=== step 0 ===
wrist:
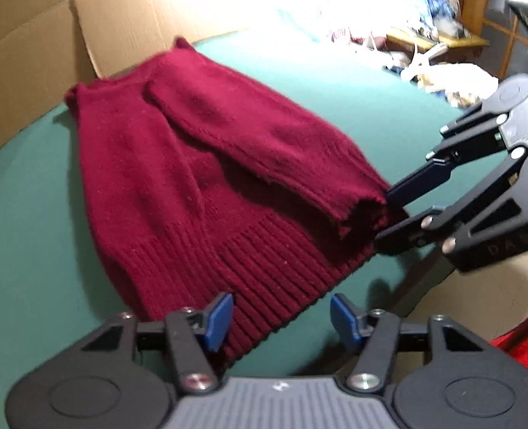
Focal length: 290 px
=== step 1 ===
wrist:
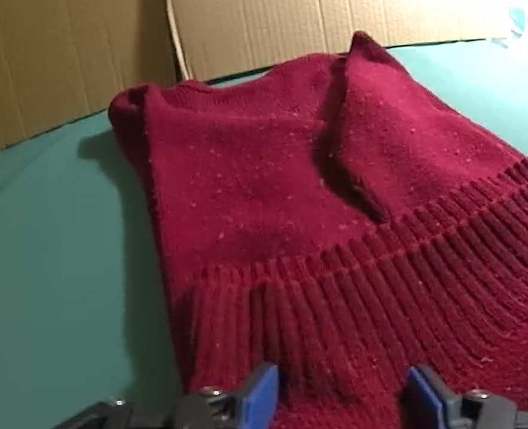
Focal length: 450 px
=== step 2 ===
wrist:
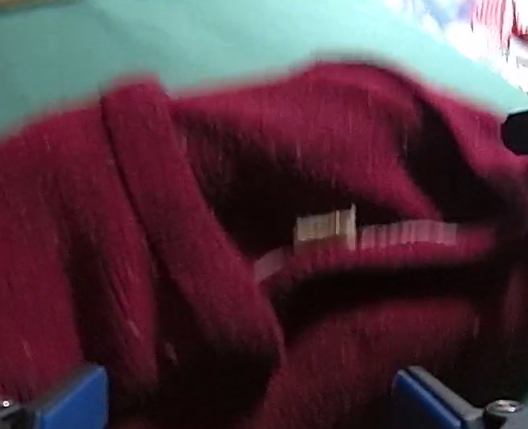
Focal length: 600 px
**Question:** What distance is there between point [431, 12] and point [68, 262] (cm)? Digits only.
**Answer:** 76.8

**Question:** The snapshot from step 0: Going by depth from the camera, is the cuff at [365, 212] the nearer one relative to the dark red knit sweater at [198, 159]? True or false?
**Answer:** True.

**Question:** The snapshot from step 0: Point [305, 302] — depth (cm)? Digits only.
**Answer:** 16.6

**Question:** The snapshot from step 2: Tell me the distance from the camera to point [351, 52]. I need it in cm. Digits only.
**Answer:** 48.7

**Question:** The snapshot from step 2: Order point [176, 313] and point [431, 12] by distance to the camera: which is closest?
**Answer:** point [176, 313]

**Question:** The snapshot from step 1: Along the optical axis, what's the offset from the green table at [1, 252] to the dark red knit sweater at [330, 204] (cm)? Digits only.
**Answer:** -5.2

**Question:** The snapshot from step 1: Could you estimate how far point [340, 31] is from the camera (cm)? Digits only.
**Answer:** 50.0

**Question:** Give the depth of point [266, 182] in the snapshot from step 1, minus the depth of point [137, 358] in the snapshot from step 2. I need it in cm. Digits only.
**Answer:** 11.2

